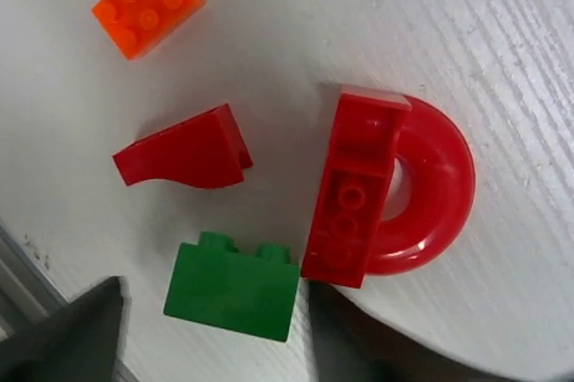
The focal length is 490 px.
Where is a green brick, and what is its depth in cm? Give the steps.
Location: (227, 289)
Endpoints: (173, 270), (294, 296)
Size in the image = sqrt((294 - 173)^2 + (296 - 270)^2) = 124 px
Actual size ≈ 3.1 cm
Distance = focal length * actual size / size in the image = 490 * 3.1 / 124 = 12.2 cm
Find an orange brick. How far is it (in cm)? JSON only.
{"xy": [152, 0], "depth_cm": 12.1}
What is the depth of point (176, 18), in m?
0.12
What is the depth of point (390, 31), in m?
0.12
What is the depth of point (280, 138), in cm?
13.6
